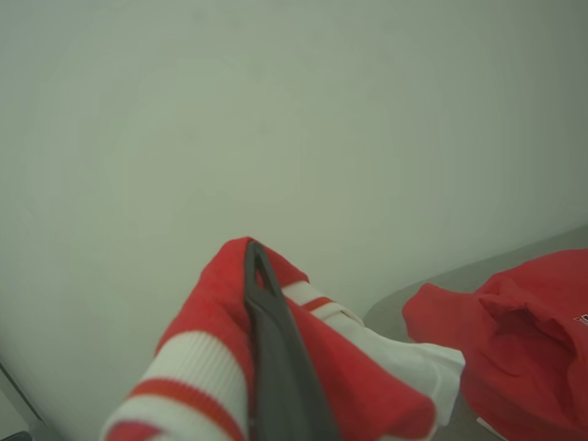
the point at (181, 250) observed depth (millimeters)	577
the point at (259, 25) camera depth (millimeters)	475
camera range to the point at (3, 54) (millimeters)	472
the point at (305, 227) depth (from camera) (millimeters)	559
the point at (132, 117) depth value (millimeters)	510
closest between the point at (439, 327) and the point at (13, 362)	point at (439, 327)
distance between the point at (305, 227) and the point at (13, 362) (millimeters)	832
